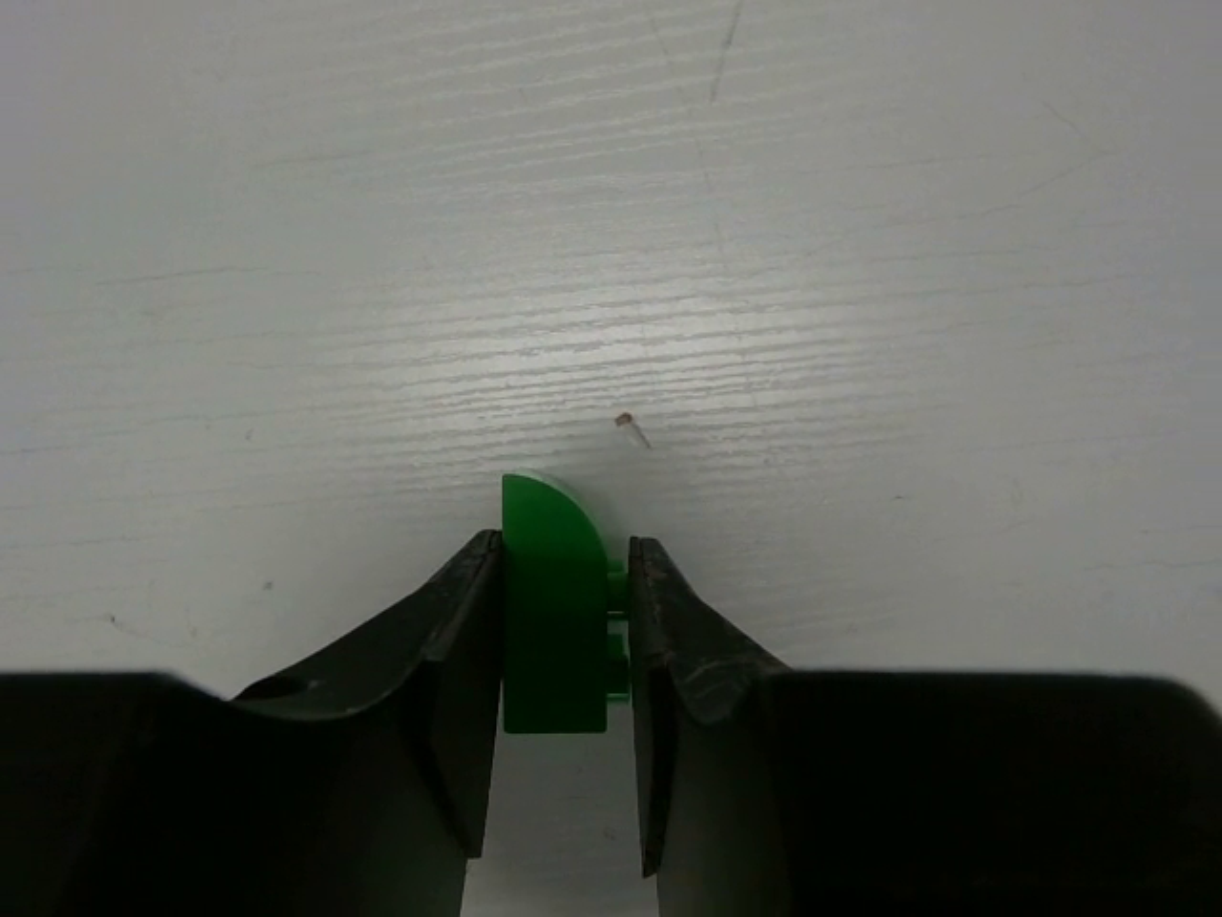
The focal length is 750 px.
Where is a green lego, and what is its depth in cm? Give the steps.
Position in the image: (554, 652)
Edges: (565, 491), (565, 732)
Size in the image = 732 - 491 = 241 px
True size ≈ 4.6 cm
Distance from the camera = focal length * true size / size in the image = 750 * 4.6 / 241 = 14.3 cm
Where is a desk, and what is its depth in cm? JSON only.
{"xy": [862, 230], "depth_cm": 16.3}
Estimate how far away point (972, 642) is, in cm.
16.4
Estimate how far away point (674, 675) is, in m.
0.080
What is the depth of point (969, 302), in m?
0.163
